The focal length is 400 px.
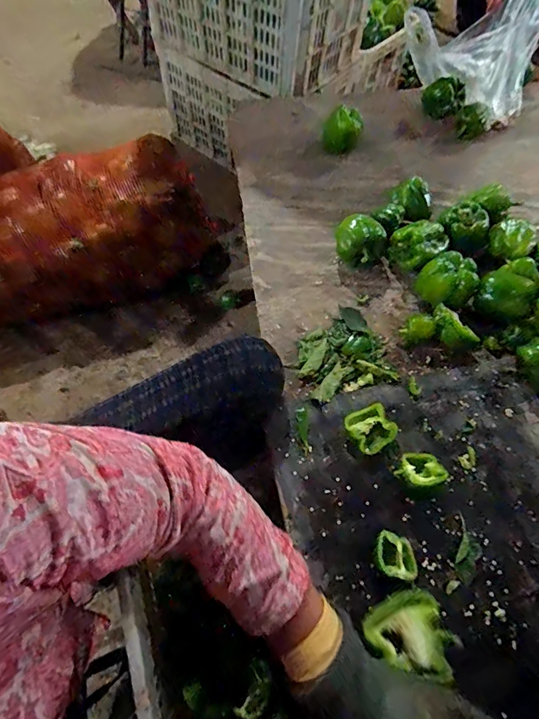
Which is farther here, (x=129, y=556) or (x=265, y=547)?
(x=265, y=547)

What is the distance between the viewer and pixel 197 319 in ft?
3.331

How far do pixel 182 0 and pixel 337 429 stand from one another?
3.693ft

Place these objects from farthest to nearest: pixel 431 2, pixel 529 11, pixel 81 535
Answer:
pixel 431 2 → pixel 529 11 → pixel 81 535

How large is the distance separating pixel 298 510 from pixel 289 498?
0.017 metres

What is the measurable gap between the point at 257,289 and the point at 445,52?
2.372ft

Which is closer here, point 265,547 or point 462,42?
point 265,547

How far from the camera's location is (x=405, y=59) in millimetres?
1362

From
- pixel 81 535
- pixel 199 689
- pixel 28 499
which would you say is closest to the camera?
pixel 28 499

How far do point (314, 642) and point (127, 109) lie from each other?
1639 millimetres

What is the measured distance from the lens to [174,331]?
100.3 centimetres

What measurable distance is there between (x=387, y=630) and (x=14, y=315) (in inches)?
36.18

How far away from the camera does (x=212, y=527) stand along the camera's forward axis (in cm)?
29.9

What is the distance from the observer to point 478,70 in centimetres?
84.4

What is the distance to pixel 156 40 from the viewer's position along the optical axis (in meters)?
1.145

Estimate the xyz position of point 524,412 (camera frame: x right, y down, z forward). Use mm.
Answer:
(343, 72, 533)

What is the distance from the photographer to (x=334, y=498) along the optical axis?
47.6 cm

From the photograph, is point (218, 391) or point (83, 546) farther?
point (218, 391)

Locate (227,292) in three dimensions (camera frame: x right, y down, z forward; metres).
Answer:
(-0.111, -0.175, 1.039)

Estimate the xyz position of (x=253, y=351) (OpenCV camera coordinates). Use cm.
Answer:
(-1.8, -1.0, 46.7)

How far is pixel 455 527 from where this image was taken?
465mm

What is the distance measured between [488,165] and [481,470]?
638 mm

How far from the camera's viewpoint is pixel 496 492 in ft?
1.579
